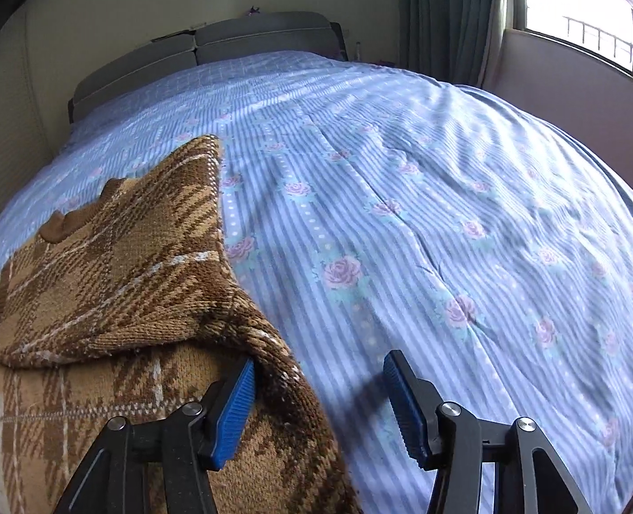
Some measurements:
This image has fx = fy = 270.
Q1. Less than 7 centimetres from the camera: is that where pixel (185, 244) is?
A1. Nope

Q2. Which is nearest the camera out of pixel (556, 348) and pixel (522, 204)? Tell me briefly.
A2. Pixel (556, 348), it seems.

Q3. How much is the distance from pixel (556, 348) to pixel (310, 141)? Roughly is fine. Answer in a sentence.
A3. That's roughly 28 centimetres.

